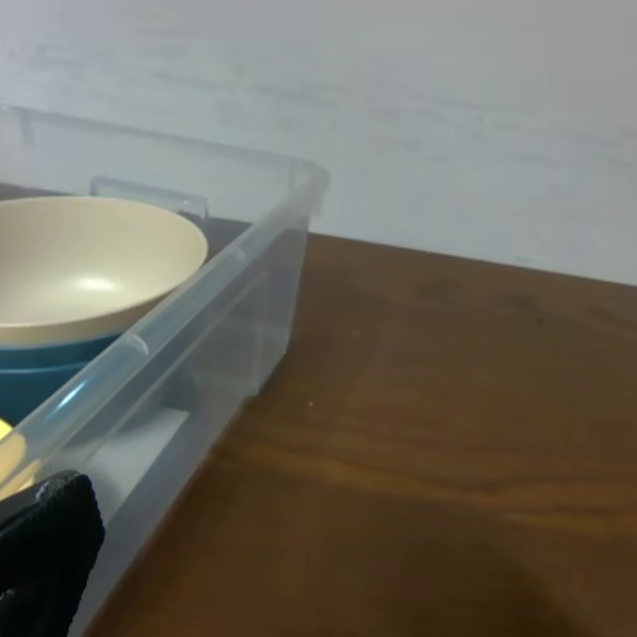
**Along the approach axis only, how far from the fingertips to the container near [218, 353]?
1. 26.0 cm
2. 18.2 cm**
2

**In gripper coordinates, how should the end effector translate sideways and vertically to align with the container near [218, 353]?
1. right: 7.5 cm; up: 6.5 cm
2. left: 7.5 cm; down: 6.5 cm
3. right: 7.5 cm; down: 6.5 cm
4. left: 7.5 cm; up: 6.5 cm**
2

